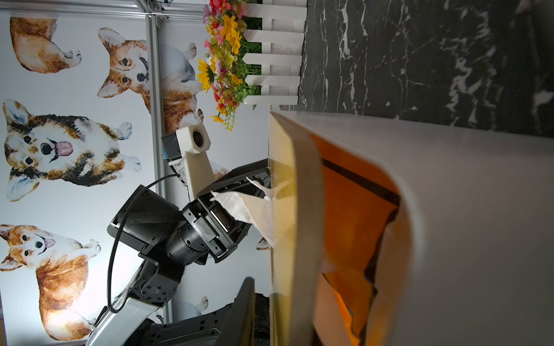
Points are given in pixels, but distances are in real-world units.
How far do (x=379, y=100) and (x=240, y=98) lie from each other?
344 millimetres

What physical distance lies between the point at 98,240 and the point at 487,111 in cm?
92.7

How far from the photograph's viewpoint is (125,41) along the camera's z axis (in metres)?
0.644

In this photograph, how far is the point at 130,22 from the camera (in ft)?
2.108

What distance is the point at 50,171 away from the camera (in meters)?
0.639

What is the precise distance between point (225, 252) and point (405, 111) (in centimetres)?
22.7

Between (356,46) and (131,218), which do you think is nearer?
(356,46)

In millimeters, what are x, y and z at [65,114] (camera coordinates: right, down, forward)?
(-669, -187, 636)

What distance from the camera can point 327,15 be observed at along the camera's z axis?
275 mm

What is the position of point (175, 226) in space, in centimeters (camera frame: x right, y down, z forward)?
(-13.4, 6.9, 27.9)

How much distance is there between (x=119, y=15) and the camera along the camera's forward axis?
631 mm

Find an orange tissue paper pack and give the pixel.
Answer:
(354, 224)

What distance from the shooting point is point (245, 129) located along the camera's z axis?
2.282 ft

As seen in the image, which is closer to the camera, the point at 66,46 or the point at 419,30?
the point at 419,30

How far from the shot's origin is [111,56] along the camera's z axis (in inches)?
25.26

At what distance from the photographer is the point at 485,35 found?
0.320 ft

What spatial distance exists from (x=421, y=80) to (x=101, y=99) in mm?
856

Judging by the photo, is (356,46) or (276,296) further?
(356,46)
